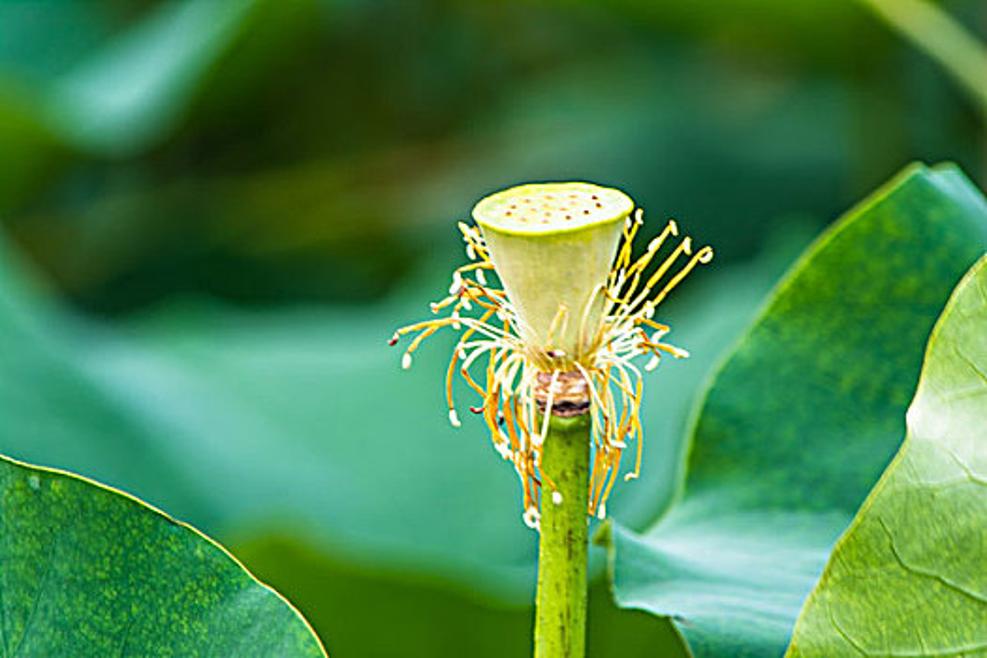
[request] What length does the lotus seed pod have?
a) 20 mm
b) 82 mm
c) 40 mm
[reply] c)
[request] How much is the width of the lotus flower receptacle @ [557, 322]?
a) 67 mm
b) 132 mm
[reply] a)
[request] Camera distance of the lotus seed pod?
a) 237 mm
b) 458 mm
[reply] b)
